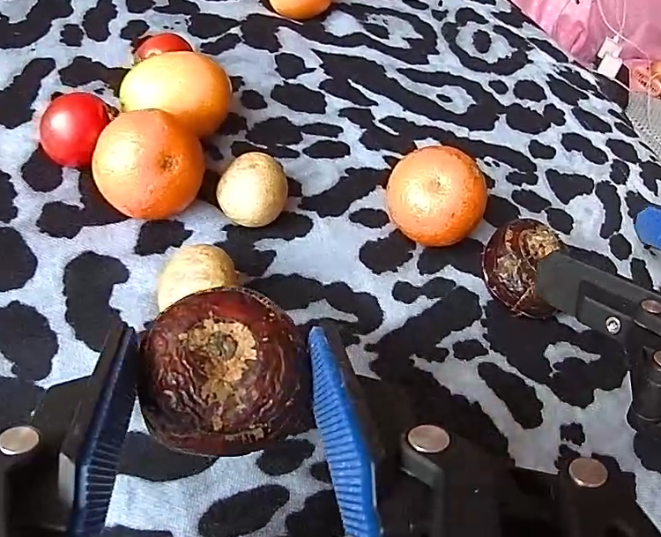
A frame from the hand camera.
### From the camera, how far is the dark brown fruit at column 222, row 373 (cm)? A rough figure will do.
12 cm

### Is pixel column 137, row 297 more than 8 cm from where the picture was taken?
yes

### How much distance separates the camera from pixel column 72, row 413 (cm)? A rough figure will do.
8 cm

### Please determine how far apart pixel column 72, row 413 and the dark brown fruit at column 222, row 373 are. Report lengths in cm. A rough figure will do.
4 cm

